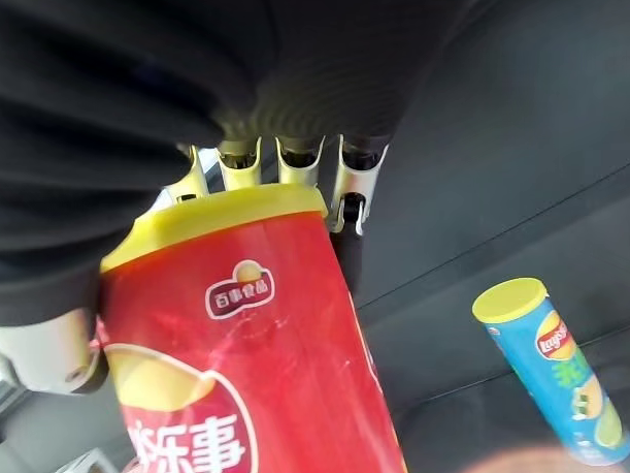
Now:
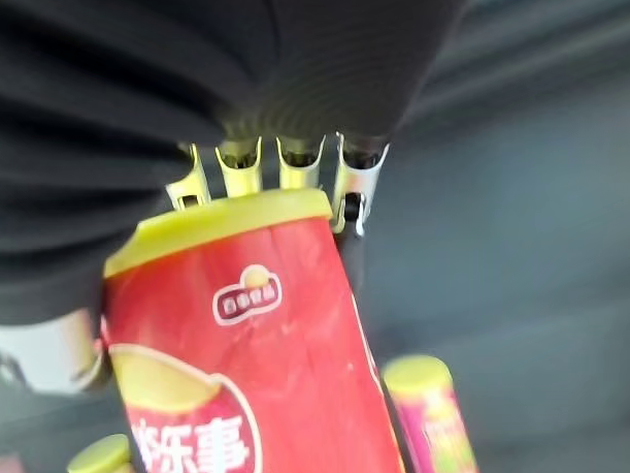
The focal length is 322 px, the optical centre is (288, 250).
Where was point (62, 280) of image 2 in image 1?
on the gripper
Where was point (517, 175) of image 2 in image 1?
[522, 83]
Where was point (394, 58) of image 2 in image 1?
on the gripper
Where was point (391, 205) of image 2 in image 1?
[400, 155]
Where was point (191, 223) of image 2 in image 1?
moved
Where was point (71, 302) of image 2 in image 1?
on the gripper
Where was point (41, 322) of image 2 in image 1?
on the gripper
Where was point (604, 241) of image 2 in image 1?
out of view
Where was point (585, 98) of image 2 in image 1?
out of view
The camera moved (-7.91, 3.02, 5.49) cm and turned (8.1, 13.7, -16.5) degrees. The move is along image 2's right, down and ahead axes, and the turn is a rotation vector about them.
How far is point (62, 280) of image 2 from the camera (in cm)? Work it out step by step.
Same point in image 1: it moves with the camera, so can't triangulate
Depth ≈ 6.2 cm
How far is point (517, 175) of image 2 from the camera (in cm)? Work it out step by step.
Same point in image 1: (522, 83)
Lens distortion: small
Corrected for the turn = (522, 83) rotated by (-8.1, -13.7, 16.5) degrees = (438, 204)
Parallax in x = 438 − 517 = -79 px
Pixels from centre = 438 − 288 = 150 px
Depth = (focal length × move right − pixels from centre × move ahead) / parallax = (322 × (-7.91) − 150 × 5.49) / (-79) = (-2547.02 − 823.5) / (-79) = -3370.52 / (-79) = 42.7 cm
